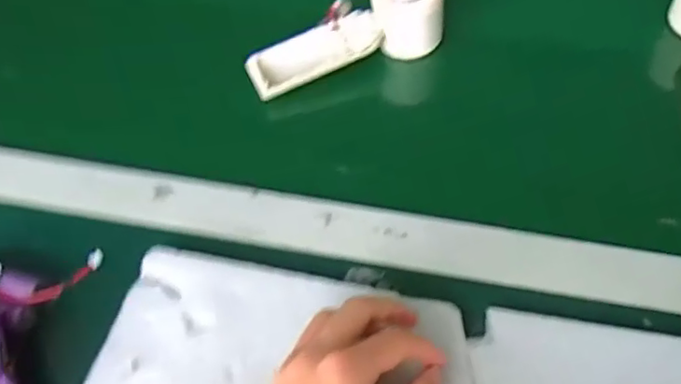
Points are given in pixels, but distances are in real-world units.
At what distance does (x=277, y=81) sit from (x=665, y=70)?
1.117 ft

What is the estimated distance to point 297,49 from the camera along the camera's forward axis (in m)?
0.508

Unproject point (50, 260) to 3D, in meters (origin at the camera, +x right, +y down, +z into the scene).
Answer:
(-0.185, 0.045, 0.405)

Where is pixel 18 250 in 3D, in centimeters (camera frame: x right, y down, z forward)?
(-20.8, 3.9, 41.3)

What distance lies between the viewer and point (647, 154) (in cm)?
58.8

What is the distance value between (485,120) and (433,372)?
1.314ft

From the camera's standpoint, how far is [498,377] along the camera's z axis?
13.18 inches

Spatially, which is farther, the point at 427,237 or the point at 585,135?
the point at 585,135

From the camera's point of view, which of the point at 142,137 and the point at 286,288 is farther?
the point at 142,137

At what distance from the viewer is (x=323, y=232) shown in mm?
422

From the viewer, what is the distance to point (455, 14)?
670 millimetres

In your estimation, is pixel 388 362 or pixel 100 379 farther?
pixel 100 379

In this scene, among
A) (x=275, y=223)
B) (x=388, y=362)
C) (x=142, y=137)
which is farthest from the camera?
(x=142, y=137)

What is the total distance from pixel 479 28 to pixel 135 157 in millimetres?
384

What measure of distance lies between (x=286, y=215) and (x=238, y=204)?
0.121ft

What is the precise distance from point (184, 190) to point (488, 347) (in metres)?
0.245

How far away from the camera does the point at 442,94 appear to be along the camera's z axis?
0.672 metres

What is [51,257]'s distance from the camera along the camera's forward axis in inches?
15.97

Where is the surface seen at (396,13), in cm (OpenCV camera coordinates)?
(4.6, -14.3, 48.9)

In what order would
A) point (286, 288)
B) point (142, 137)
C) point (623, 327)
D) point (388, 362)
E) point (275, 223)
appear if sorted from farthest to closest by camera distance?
1. point (142, 137)
2. point (275, 223)
3. point (286, 288)
4. point (623, 327)
5. point (388, 362)

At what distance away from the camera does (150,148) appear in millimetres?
591

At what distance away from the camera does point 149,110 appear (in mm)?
606

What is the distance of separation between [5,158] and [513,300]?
0.396 m
